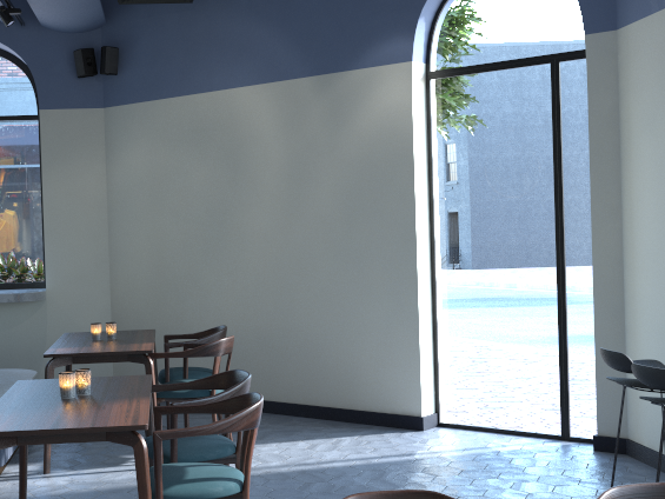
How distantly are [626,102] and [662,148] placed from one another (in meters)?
0.54

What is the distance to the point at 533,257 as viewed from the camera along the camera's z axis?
736 cm

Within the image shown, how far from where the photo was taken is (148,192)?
364 inches

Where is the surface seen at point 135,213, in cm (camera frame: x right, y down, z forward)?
(-178, -33, 936)

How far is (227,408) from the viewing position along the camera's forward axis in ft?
15.2

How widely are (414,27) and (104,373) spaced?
436 cm

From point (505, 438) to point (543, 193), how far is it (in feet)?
5.60

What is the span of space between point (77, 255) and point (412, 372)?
3569 millimetres

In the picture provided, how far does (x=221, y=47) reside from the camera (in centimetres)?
868

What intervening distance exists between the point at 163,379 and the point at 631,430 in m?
3.17

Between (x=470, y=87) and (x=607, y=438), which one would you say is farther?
(x=470, y=87)

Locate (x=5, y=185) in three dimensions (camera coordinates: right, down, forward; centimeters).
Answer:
(-317, -62, 990)

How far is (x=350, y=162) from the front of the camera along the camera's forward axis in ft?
26.1

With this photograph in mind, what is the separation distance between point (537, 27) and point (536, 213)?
4.16 ft

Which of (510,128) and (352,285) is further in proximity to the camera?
(352,285)

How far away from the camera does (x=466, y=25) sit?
24.9 feet

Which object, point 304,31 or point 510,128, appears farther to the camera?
point 304,31

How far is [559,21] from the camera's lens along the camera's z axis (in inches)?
283

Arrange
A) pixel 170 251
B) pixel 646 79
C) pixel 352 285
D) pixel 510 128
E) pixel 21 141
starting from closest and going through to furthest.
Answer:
pixel 646 79, pixel 510 128, pixel 352 285, pixel 170 251, pixel 21 141

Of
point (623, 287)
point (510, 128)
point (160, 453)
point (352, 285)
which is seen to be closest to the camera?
point (160, 453)

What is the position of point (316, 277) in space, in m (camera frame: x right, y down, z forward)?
(-0.13, 0.22, 8.19)

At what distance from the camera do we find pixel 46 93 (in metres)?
9.47

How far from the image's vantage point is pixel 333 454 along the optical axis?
6912mm
